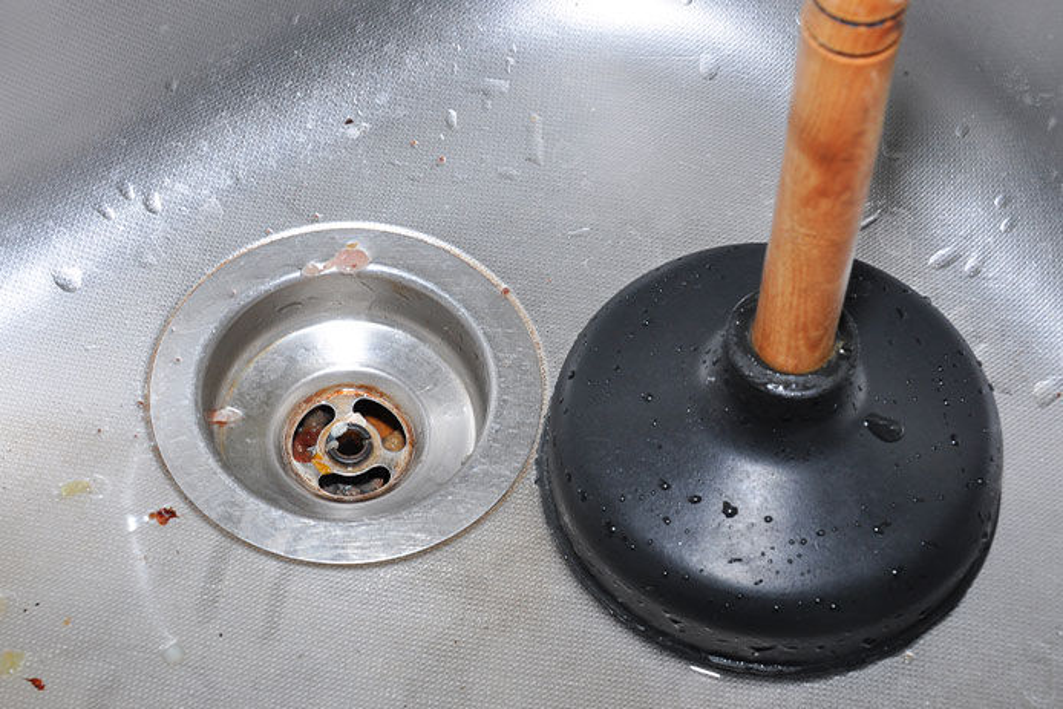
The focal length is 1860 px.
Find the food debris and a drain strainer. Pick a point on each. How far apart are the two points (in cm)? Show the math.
Food debris: at (339, 262), depth ~ 57.0 cm
Drain strainer: at (348, 394), depth ~ 58.2 cm
Offset across the image ~ 4.1 cm
Depth offset = 58.2 - 57.0 = 1.2 cm
Distance = sqrt(offset across the image**2 + depth offset**2) = sqrt(4.1**2 + 1.2**2) = 4.3 cm
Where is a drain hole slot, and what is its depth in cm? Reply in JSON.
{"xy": [356, 483], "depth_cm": 57.2}
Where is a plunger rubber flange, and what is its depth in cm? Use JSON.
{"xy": [769, 470], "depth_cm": 46.1}
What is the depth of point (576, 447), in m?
0.485
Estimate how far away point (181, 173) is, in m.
0.592
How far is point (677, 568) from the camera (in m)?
0.466
